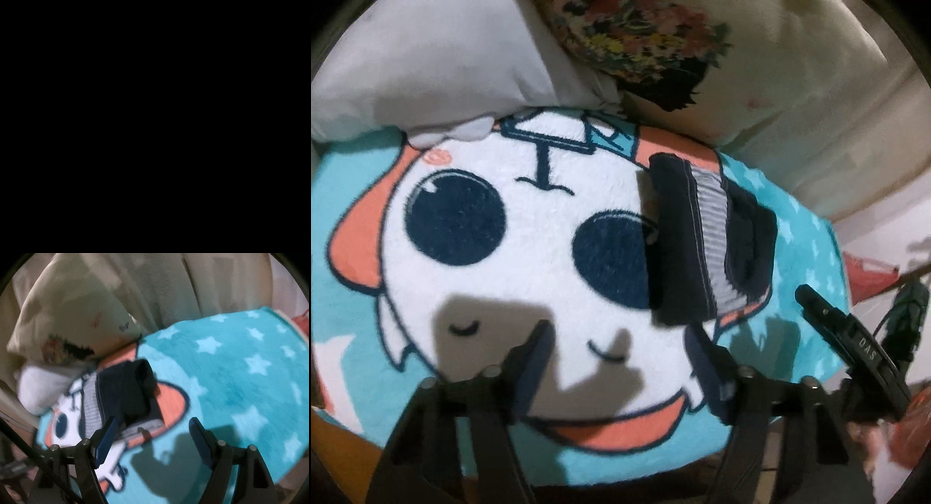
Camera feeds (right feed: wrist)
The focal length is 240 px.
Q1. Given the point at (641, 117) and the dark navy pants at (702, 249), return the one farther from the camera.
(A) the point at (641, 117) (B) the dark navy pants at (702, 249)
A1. A

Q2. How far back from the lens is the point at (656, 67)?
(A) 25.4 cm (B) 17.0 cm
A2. B

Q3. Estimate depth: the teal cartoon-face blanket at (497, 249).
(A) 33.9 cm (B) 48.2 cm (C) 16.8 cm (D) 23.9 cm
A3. C

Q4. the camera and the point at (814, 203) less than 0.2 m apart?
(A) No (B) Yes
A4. A

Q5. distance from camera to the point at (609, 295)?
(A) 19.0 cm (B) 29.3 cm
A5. A

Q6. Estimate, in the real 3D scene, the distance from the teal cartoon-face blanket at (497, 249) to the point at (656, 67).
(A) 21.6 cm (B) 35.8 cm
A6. A

